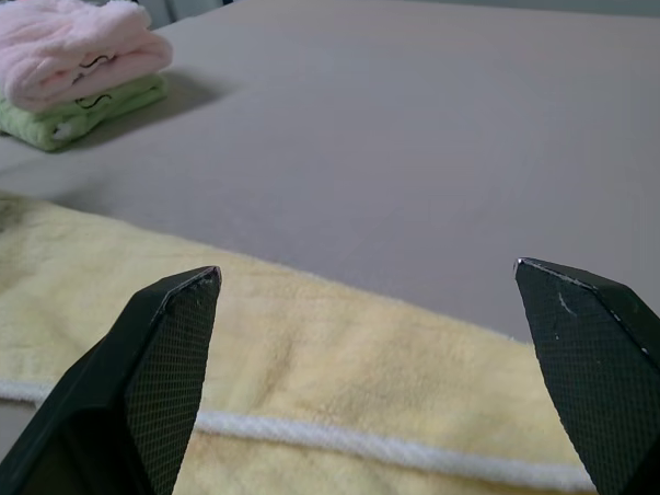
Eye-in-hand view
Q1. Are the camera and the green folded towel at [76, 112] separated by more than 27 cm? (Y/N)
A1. Y.

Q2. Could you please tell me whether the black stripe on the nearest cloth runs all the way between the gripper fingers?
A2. The stripe is white, not black.

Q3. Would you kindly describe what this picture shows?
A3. Two dark gripper fingers are over a fuzzy pale yellow cloth with a white stripe on a grey surface, with folded pink and green cloths stacked in the background.

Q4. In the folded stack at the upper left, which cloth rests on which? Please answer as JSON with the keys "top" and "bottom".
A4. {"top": "pink cloth", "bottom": "green cloth"}

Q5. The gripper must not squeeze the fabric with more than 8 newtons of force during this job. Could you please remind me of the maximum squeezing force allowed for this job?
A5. The maximum squeezing force allowed is 8 newtons.

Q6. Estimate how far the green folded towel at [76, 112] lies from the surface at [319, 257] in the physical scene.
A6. As the crow flies, the surface at [319, 257] to the green folded towel at [76, 112] is 31.6 cm.

